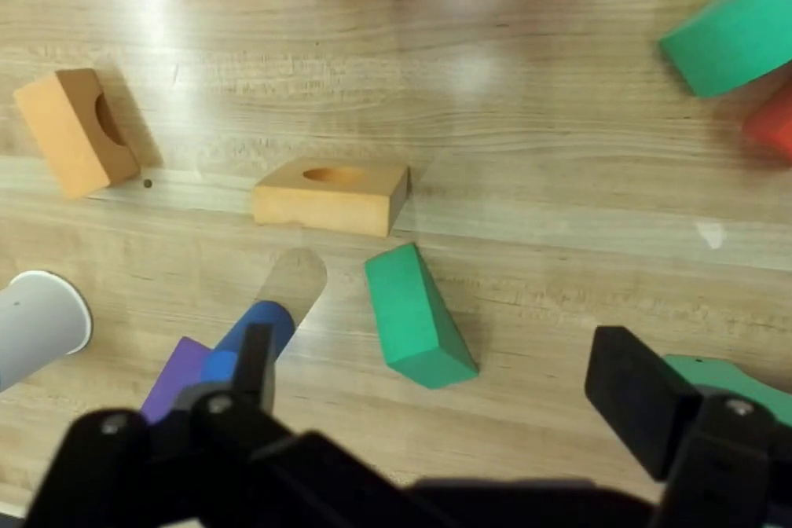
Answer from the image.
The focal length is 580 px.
Compute the norm of the vector from the pale orange block @ [63, 103] to the green half-round block @ [744, 36].
Answer: 14.4 inches
With the gripper opened to 3 inches, will the pale orange block @ [63, 103] fit between the fingers? Reply YES or NO.
Answer: YES.
What is the direct line distance between the green prism @ [426, 354] and the red block @ [789, 122]?
Answer: It comes to 8.2 inches.
